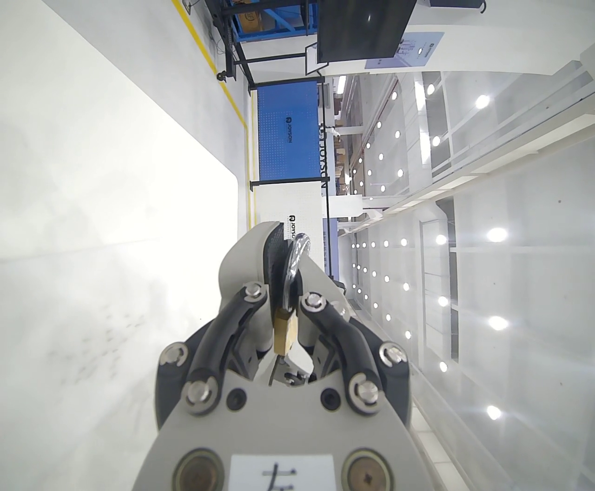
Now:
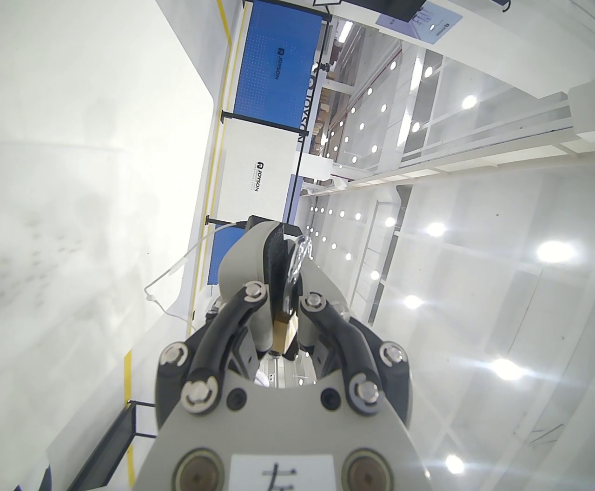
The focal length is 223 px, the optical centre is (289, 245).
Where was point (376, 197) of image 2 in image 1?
[417, 218]
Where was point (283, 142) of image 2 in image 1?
[308, 192]
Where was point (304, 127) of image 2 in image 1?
[325, 174]
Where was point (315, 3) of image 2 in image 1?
[307, 72]
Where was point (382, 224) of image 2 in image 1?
[433, 244]
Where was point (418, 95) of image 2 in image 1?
[427, 112]
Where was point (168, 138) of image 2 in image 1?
[204, 217]
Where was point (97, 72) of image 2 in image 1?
[142, 184]
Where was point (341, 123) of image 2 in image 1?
[360, 160]
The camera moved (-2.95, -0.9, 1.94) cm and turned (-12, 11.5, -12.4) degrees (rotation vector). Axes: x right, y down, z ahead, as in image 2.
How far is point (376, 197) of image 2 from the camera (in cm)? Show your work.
Same point in image 1: (417, 218)
Lens distortion: small
Without the rotation = (417, 218) rotated by (12, -11.5, 12.4) degrees = (374, 196)
Disparity in x = 374 − 376 = -2 px, too small to triangulate
Depth by eye ≈ 721.8 cm
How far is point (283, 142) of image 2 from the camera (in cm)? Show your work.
Same point in image 1: (308, 192)
Lens distortion: small
Without the rotation = (308, 192) rotated by (12, -11.5, 12.4) degrees = (280, 141)
Disparity in x = 280 − 283 = -3 px, too small to triangulate
Depth by eye ≈ 315.4 cm
